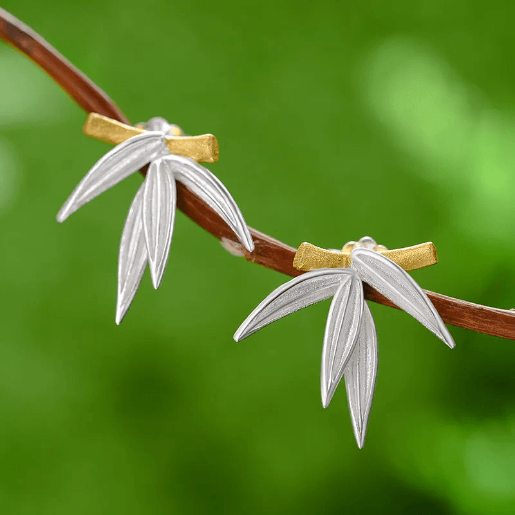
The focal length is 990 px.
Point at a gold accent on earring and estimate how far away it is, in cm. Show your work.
Location: (342, 259)
Edge pixels: (293, 259), (436, 256)
Span in the image = sqrt((436 - 293)^2 + (259 - 256)^2) = 143 px
Real span: about 1.4 cm
Depth = focal length * real span / span in the image = 990 * 1.4 / 143 = 9.7 cm
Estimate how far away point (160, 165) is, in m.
0.095
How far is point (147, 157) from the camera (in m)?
0.096
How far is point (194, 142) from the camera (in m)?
0.095
